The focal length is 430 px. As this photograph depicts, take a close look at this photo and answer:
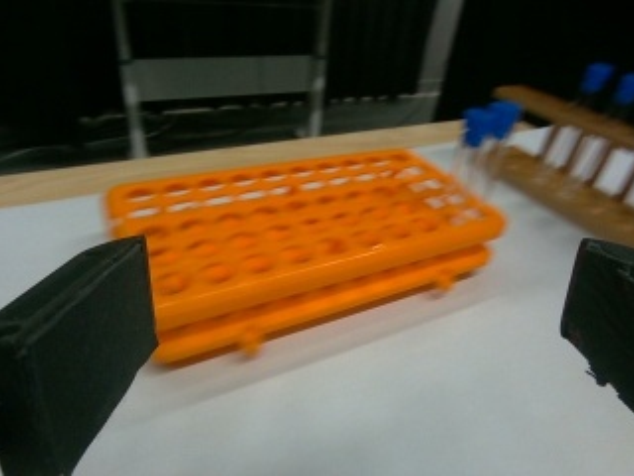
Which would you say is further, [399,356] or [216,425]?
[399,356]

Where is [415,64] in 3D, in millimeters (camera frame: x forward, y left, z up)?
(2611, -596, 1055)

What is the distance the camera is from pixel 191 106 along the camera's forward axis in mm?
2139

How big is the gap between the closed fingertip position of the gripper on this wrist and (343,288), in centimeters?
14.2

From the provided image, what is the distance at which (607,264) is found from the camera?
0.252ft

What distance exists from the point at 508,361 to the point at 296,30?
6.991ft

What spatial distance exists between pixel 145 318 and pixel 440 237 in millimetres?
215

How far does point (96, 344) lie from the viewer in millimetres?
68

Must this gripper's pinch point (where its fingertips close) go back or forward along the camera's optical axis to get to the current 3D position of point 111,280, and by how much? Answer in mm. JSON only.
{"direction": "back", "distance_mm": 41}

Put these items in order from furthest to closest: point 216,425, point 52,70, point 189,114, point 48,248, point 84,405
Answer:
point 189,114, point 52,70, point 48,248, point 216,425, point 84,405

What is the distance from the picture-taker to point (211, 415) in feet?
0.679

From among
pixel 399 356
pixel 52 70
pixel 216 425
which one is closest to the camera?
pixel 216 425

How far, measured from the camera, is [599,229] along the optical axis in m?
0.372

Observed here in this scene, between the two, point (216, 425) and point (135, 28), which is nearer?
point (216, 425)

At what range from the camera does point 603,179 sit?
479 mm

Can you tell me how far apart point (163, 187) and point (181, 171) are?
168 mm

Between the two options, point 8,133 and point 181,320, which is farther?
point 8,133

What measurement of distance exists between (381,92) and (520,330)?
251.4 centimetres

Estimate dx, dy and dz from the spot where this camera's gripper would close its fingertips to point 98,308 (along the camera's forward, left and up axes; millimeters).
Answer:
(-44, 45, -4)

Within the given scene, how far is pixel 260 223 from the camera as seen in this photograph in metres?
0.260

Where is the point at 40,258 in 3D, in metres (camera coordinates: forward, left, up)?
(0.285, 0.184, -0.014)

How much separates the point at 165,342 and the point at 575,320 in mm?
184

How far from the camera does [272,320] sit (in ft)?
0.767

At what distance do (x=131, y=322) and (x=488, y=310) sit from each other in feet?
0.847

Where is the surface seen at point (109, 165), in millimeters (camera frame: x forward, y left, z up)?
(436, 211, 74)

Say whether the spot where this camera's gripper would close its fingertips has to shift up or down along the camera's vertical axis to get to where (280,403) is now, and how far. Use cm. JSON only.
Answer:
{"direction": "down", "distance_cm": 7.6}

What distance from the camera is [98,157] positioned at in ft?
5.704
